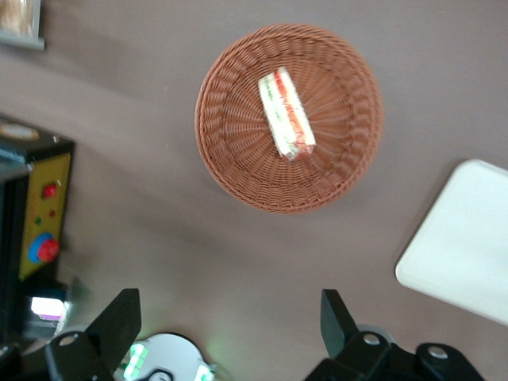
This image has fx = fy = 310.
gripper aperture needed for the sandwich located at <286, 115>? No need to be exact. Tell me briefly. Around 55mm across.
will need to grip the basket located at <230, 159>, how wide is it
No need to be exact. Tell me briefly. Maybe 293mm.
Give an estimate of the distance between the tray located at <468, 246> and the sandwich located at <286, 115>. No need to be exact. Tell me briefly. Roughly 440mm in a straight line.
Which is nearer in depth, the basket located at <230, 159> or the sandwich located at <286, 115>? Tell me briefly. the sandwich
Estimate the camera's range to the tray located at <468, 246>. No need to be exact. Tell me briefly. It's about 580mm away.
